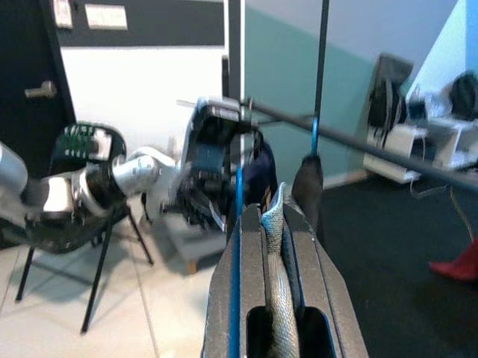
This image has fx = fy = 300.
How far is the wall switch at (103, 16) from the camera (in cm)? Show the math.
Physical size ≈ 14.6 cm
Opposite edges: (87, 16), (125, 16)
Size in pixels = 125 − 87 = 38 px
Depth = focal length × physical size / size in pixels = 300 × 14.6 / 38 = 115.3 cm
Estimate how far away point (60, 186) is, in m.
0.399
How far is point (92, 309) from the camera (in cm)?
113.5
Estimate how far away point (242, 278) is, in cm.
7.0
